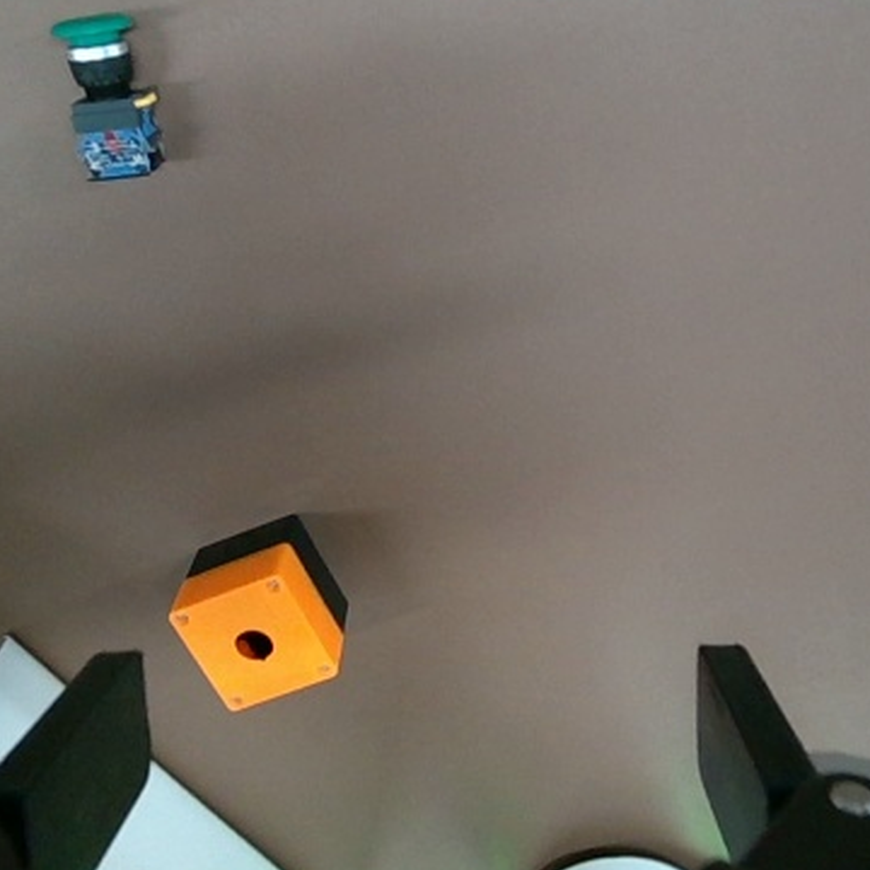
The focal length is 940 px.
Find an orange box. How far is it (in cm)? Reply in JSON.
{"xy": [262, 607], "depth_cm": 53.0}
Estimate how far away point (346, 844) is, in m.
0.682
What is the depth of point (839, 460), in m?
0.575
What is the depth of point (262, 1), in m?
0.474
